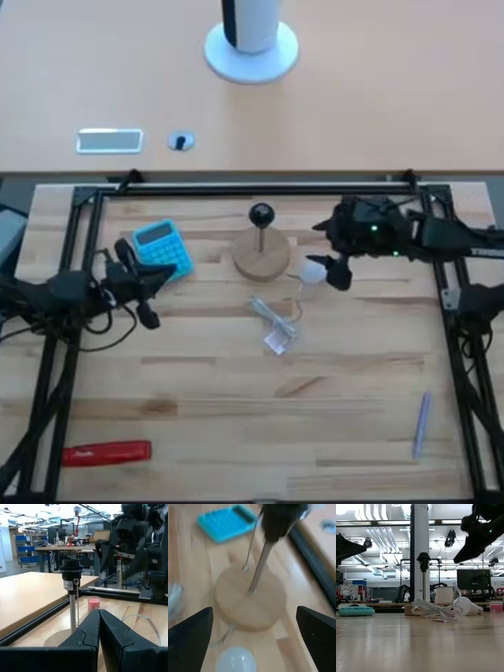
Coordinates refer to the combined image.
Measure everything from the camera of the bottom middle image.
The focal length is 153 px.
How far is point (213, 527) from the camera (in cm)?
39.3
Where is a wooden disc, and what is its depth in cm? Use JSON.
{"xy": [250, 603], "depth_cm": 27.9}
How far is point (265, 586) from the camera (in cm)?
30.5
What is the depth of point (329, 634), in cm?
7.4
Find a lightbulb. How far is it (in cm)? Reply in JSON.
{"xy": [235, 660], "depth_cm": 22.7}
